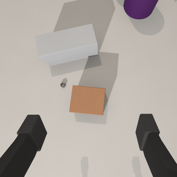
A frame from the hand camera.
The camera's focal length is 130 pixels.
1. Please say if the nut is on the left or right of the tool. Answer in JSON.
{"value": "left"}
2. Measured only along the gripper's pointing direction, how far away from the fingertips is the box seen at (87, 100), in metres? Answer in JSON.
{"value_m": 0.100}
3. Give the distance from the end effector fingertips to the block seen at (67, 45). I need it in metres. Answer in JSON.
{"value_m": 0.174}
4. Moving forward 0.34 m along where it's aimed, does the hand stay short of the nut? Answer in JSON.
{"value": false}
